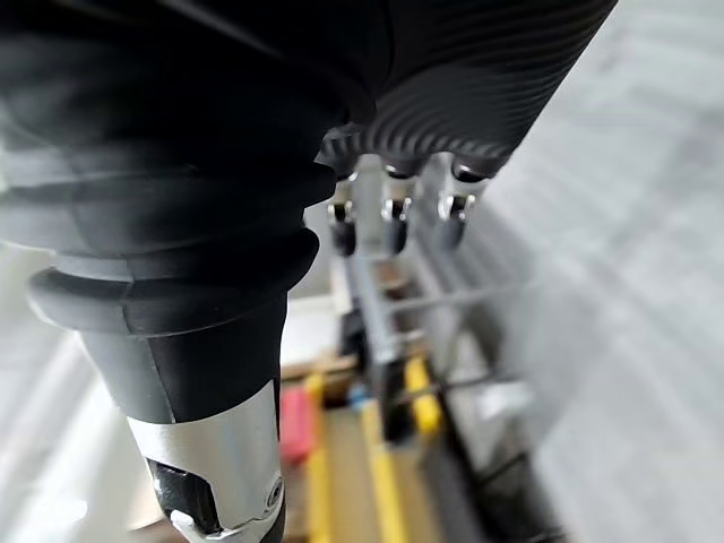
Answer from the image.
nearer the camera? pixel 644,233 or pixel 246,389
pixel 246,389
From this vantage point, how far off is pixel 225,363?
approximately 6.9 cm
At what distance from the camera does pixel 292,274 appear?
approximately 6.8 cm
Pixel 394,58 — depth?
approximately 6.0 cm
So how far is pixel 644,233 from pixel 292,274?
approximately 105.2 cm
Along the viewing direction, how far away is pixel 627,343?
approximately 91.3 cm
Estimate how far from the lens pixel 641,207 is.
approximately 82.2 cm
